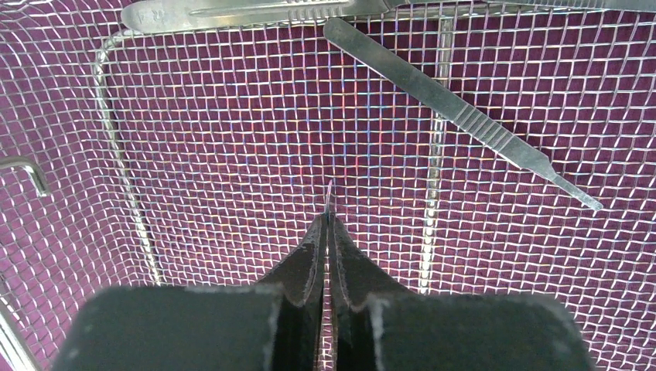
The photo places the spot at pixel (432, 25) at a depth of 118 millimeters.
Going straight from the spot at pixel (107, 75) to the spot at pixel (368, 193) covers 131 millimeters.
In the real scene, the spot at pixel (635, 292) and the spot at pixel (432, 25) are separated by 144 millimeters, point to point.
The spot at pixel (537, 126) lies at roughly 125 millimeters from the camera.
